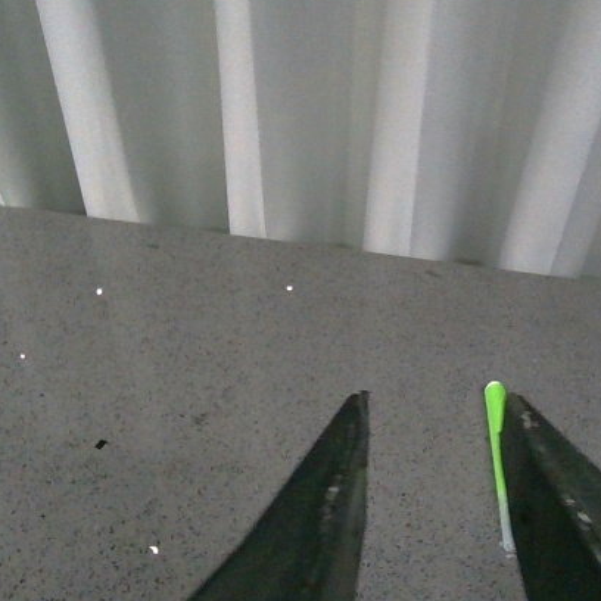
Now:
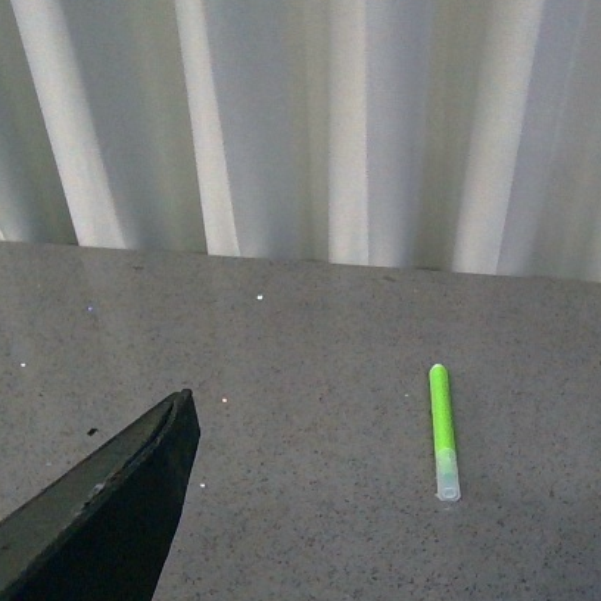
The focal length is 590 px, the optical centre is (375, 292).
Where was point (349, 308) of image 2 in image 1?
[390, 307]
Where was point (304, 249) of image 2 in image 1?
[336, 234]
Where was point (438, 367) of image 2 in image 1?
[495, 384]
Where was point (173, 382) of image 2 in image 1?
[193, 386]
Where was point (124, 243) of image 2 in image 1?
[137, 216]
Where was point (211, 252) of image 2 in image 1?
[234, 232]
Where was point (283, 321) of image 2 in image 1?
[316, 319]
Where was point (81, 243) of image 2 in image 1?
[90, 214]
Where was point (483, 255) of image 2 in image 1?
[538, 253]
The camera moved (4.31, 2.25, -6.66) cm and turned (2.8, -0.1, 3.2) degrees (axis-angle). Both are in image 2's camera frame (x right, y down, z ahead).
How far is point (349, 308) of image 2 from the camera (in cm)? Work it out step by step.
In image 1: (390, 307)
Lens distortion: small
Corrected for the turn = (390, 307) rotated by (-2.8, 0.1, -3.2) degrees = (393, 335)
Parallax in x = 393 − 349 = 44 px
Pixels from centre = 393 − 375 = 18 px
Depth = (focal length × move right − pixels from centre × move ahead) ÷ parallax = (590 × 4.31 − 18 × (-6.66)) ÷ 44 = (2542.9 − (-119.88)) ÷ 44 = 2662.78 ÷ 44 = 60.5 cm
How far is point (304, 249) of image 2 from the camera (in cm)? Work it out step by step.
In image 1: (336, 234)
Lens distortion: small
Corrected for the turn = (336, 234) rotated by (-2.8, 0.1, -3.2) degrees = (335, 265)
Parallax in x = 335 − 304 = 31 px
Pixels from centre = 335 − 375 = -40 px
Depth = (focal length × move right − pixels from centre × move ahead) ÷ parallax = (590 × 4.31 − (-40) × (-6.66)) ÷ 31 = (2542.9 − 266.4) ÷ 31 = 2276.5 ÷ 31 = 73.4 cm
